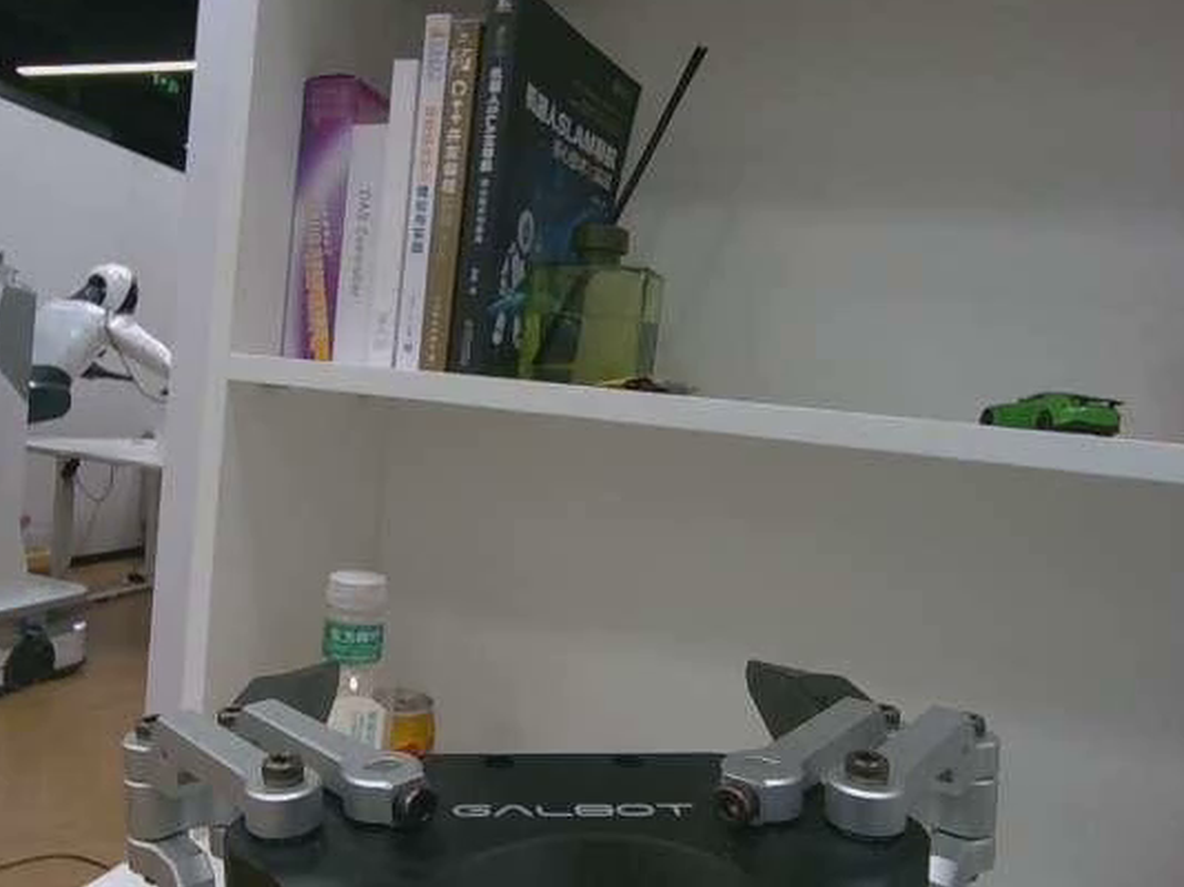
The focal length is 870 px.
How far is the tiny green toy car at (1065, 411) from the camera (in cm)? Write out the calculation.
Actual size: about 7.7 cm
Edges: (986, 405), (1123, 417)
Size in pixels = sqrt((1123 - 986)^2 + (417 - 405)^2) = 138 px
Distance from the camera = focal length * actual size / size in pixels = 870 * 7.7 / 138 = 48.5 cm
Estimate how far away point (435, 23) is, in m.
0.581
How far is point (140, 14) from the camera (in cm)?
669.6
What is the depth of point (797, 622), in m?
0.696
